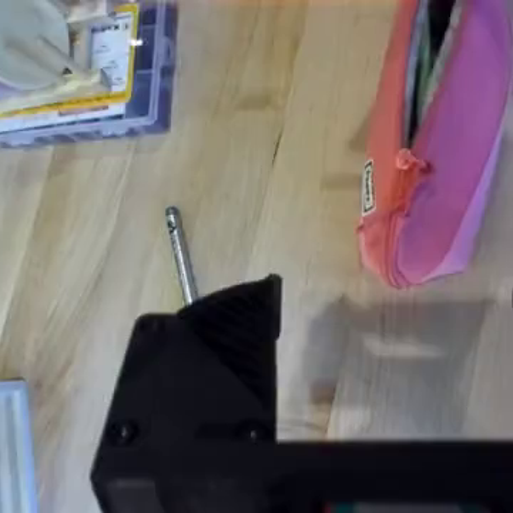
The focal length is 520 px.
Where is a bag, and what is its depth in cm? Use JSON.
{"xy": [425, 184], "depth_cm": 31.0}
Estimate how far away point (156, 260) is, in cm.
45.4
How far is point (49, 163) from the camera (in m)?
0.510
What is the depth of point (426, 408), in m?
0.366
